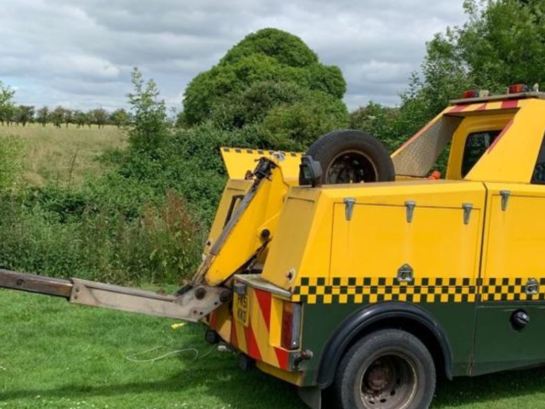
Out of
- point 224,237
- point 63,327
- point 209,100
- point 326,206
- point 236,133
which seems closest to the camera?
point 326,206

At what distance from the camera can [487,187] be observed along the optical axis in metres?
4.97

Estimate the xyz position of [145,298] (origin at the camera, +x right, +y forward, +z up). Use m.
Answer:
(-0.92, 4.91, -0.69)

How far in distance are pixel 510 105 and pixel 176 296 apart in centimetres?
327

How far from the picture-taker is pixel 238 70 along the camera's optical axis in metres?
33.6

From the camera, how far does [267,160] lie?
545 centimetres

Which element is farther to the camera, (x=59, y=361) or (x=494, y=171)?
(x=59, y=361)

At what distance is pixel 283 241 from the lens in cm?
492

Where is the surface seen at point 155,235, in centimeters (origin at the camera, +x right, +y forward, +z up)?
(-187, 1087, -51)

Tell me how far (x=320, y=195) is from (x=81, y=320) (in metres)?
4.68

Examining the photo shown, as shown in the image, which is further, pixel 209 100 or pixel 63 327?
pixel 209 100

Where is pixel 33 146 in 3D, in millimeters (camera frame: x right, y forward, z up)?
(-9093, 26556, 2189)

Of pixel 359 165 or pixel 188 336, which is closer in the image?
pixel 359 165

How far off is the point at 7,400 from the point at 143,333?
7.38 feet

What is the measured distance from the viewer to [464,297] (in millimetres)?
4969

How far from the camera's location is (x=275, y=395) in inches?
221

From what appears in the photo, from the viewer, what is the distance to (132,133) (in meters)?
22.5

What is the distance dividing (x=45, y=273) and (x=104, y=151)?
13.6 meters

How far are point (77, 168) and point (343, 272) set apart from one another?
739 inches

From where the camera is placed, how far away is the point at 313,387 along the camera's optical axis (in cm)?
477

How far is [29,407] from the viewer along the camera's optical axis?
5.31 m

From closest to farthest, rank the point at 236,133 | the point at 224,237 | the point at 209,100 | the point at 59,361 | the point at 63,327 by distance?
the point at 224,237 < the point at 59,361 < the point at 63,327 < the point at 236,133 < the point at 209,100

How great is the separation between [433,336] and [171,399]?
2.24 m
